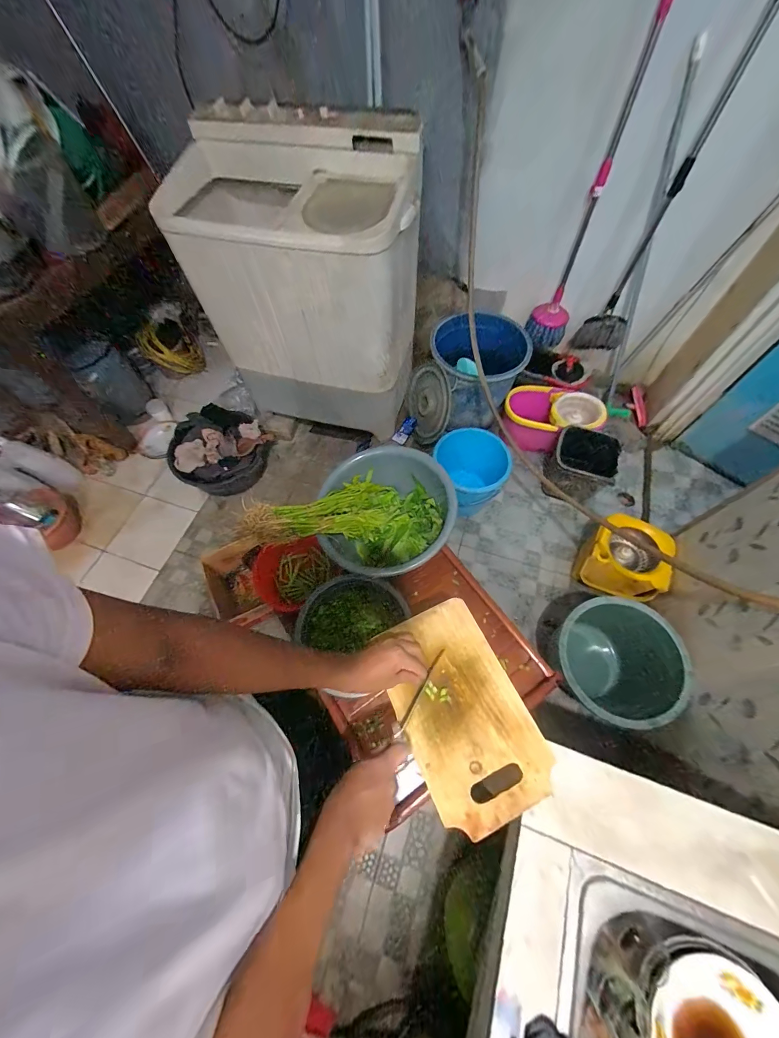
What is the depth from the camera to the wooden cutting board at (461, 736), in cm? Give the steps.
Edge pixels: (394, 629), (507, 824)
Actual size parallel to the image plane ~ 34.6 cm
Size in pixels = sqrt((507 - 394)**2 + (824 - 629)**2) = 225 px
Focal length ~ 350 px
Distance = focal length * actual size / size in pixels = 350 * 34.6 / 225 = 53.8 cm
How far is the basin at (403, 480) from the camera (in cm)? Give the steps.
Edge pixels: (319, 496), (456, 496)
Actual size parallel to the image plane ~ 31.3 cm
Size in pixels = 456 - 319 = 137 px
Distance = focal length * actual size / size in pixels = 350 * 31.3 / 137 = 80.0 cm
